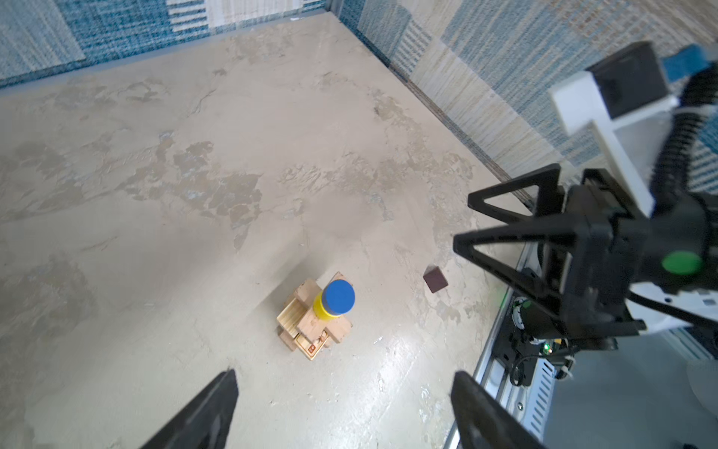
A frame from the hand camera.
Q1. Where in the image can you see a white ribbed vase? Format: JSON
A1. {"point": null}

Q2. Locate the yellow cylinder with one point. Format: JSON
A2. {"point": [322, 311]}

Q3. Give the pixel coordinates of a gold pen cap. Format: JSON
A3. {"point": null}

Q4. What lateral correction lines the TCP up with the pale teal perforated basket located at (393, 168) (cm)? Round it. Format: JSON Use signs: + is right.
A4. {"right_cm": null}

